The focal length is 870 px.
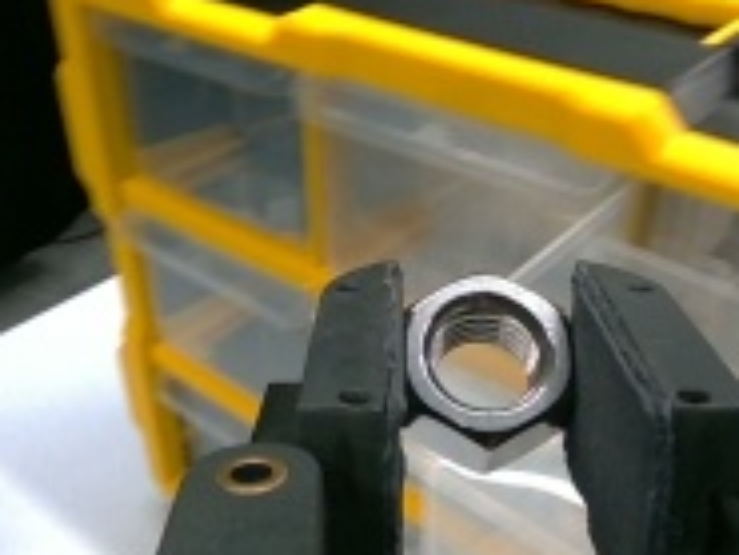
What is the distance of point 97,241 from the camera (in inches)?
71.64

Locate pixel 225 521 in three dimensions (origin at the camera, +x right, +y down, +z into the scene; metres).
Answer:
(-0.011, 0.018, 0.065)

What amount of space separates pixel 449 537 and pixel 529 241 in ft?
0.342

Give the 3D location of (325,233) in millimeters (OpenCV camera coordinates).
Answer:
(-16, -16, 324)

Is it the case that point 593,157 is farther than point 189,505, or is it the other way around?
point 593,157

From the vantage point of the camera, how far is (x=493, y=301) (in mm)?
117

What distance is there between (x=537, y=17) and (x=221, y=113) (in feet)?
0.436

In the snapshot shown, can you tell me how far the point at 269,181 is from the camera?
0.341 meters

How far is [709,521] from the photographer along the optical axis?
76mm

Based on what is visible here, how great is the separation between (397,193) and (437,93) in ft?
0.157

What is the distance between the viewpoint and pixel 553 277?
0.653ft

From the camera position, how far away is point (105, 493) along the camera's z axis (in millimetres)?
528

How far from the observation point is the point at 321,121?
284 mm

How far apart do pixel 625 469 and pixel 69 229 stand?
1.729 m

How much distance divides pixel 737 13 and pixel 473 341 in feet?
0.781

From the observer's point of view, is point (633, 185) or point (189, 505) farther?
point (633, 185)

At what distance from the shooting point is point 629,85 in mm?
226

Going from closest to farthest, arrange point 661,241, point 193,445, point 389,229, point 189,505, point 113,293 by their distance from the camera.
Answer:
point 189,505, point 661,241, point 389,229, point 193,445, point 113,293

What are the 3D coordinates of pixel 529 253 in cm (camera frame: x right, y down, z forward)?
(5.0, -0.7, 27.0)

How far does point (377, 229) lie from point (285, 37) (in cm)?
7.2

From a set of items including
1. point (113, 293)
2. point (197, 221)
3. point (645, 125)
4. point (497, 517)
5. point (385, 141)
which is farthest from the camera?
point (113, 293)

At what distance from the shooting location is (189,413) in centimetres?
44.7
